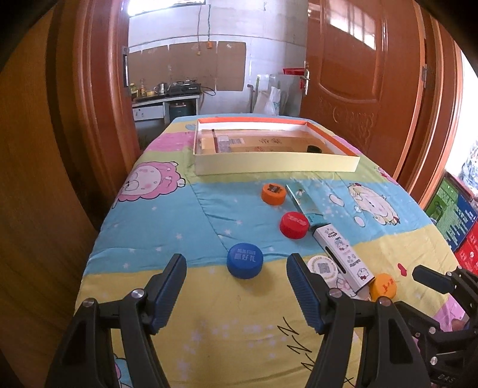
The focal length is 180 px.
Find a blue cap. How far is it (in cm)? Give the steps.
Pixel: (244, 260)
Opposite edges: (226, 261), (263, 261)
Size in pixels = 263 - 226 = 37 px
Real size ≈ 2.9 cm
Depth = focal length × real size / size in pixels = 180 × 2.9 / 37 = 14.1 cm
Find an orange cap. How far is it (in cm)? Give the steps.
Pixel: (273, 193)
Opposite edges: (261, 192), (285, 196)
Size in pixels = √((285 - 261)² + (196 - 192)²) = 24 px
Real size ≈ 2.9 cm
Depth = focal length × real size / size in pixels = 180 × 2.9 / 24 = 21.8 cm
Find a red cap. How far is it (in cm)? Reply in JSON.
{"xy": [293, 224], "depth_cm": 17.4}
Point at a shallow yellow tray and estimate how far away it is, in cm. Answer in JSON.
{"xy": [275, 164], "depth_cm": 26.6}
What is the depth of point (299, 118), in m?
0.64
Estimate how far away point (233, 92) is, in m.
1.84
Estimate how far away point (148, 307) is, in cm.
6.5
